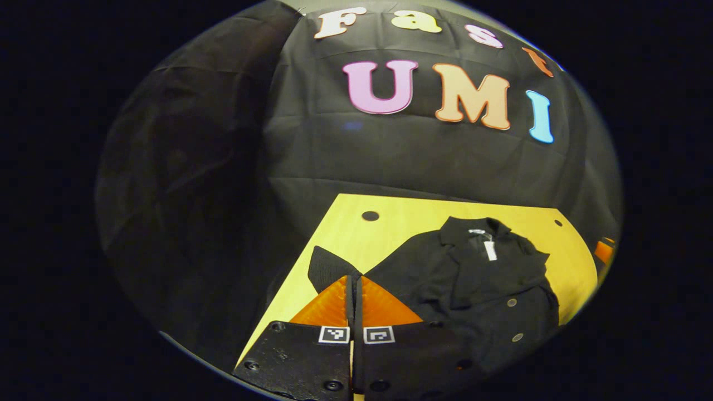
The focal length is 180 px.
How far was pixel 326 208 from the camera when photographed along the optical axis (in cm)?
86.5

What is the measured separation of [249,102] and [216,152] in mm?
283

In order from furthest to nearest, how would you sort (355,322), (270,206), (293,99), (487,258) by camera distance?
(270,206), (293,99), (487,258), (355,322)

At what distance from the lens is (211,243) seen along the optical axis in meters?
0.41

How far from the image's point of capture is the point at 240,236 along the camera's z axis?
573 mm

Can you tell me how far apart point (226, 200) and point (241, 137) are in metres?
0.27

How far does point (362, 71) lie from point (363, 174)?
51.6 cm

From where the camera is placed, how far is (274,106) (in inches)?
26.12

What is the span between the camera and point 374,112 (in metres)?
0.61

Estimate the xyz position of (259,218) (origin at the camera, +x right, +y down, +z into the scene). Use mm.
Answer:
(-446, 85, 721)

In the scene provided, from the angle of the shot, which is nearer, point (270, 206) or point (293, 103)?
point (293, 103)

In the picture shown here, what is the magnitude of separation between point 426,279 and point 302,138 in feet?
2.56

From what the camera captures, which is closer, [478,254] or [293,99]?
[478,254]

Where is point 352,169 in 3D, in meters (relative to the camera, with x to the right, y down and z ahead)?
(-0.015, -0.163, 0.757)

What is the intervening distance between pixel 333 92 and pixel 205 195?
25.87 inches

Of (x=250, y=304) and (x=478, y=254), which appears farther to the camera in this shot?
(x=250, y=304)

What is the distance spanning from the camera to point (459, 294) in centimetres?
20.5

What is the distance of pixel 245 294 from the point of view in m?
0.53

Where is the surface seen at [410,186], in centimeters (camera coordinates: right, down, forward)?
(23.2, -7.5, 72.4)

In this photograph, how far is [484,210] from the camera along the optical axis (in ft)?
1.67

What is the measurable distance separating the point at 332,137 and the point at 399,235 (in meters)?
0.54

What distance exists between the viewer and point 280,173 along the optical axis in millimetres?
810

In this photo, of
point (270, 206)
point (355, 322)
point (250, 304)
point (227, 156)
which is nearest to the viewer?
point (355, 322)
